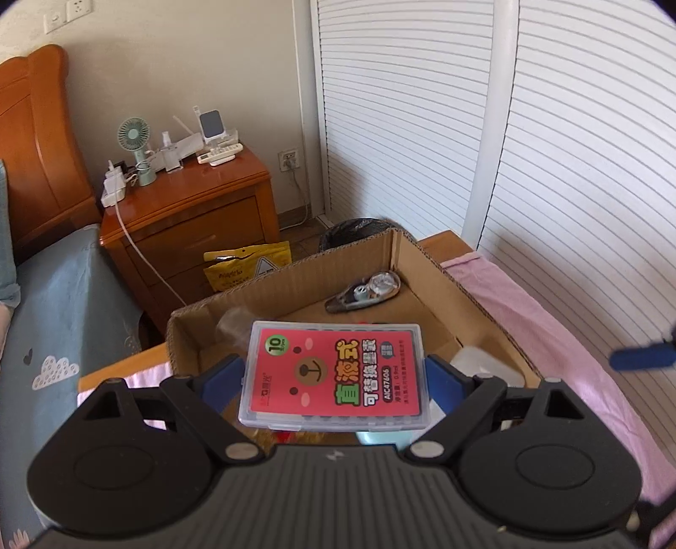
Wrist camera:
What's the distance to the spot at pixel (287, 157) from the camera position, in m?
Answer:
Roughly 1.169 m from the viewpoint.
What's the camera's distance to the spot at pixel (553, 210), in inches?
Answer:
16.8 in.
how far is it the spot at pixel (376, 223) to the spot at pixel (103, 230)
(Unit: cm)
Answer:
My estimate is 77.5 cm.
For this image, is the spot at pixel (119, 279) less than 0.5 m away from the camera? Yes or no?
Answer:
no
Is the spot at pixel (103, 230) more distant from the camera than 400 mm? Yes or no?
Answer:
yes
